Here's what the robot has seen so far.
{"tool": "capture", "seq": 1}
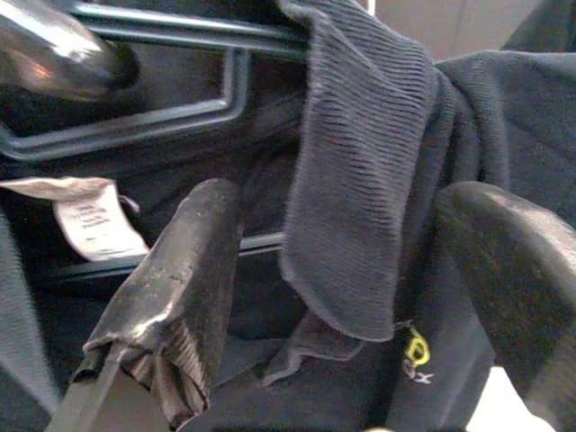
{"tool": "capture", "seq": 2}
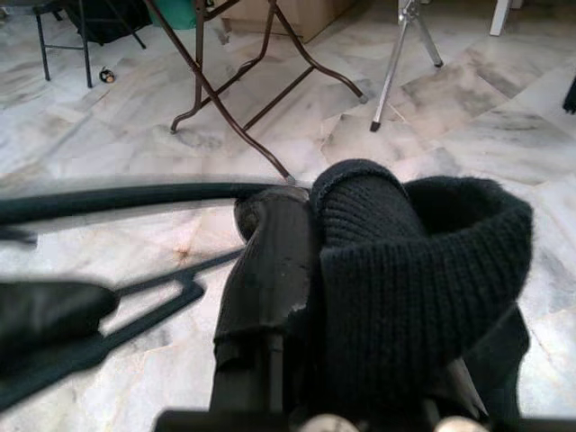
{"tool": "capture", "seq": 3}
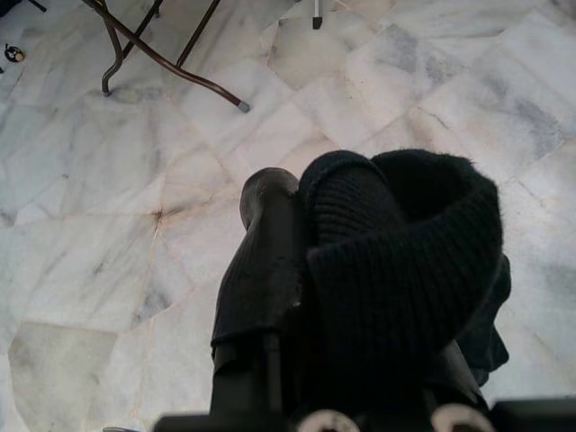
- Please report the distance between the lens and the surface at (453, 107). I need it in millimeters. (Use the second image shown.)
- 1123 mm
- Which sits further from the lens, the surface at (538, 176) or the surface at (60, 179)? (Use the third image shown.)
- the surface at (60, 179)
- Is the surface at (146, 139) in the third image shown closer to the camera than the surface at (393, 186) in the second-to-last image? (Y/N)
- N
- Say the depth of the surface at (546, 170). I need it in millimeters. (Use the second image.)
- 919 mm
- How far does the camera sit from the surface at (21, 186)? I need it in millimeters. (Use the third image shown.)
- 1184 mm
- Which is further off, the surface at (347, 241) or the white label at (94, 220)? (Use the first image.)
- the white label at (94, 220)
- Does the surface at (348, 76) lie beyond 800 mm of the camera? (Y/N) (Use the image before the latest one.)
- Y
